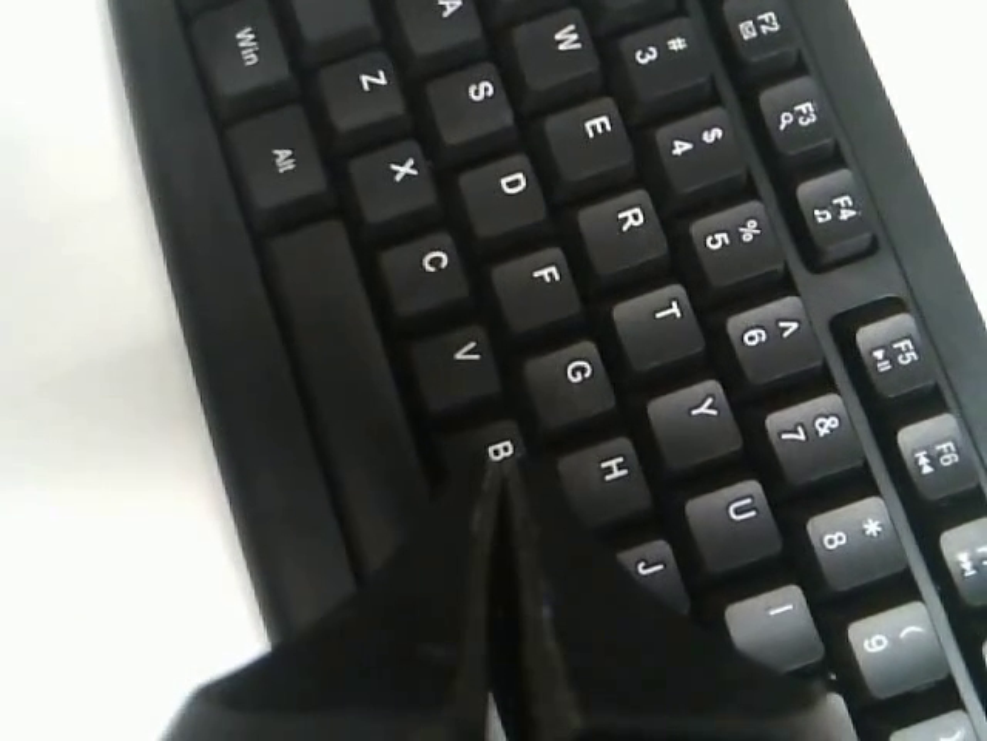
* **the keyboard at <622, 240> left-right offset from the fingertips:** 23 millimeters to the right
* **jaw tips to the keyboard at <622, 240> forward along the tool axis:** 37 millimeters
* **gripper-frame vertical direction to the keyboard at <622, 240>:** up
